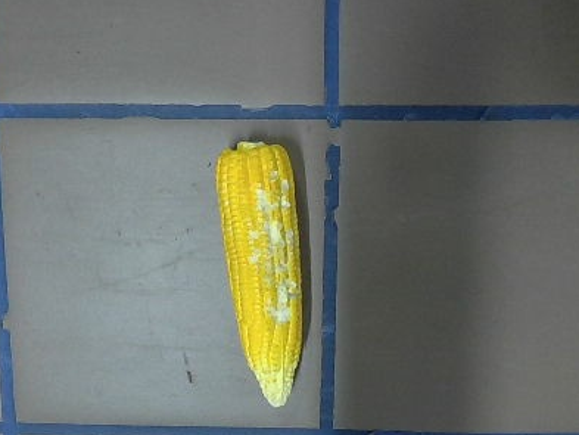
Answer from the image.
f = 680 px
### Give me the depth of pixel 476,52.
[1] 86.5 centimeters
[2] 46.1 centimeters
2

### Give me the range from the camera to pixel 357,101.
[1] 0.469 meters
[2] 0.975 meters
1

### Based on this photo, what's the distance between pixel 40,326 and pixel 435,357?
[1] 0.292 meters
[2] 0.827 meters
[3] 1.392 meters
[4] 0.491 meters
1

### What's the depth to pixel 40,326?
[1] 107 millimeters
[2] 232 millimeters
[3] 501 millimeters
3

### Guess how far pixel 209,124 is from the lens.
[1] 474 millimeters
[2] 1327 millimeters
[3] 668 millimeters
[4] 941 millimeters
1

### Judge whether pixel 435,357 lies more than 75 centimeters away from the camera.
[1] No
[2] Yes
1

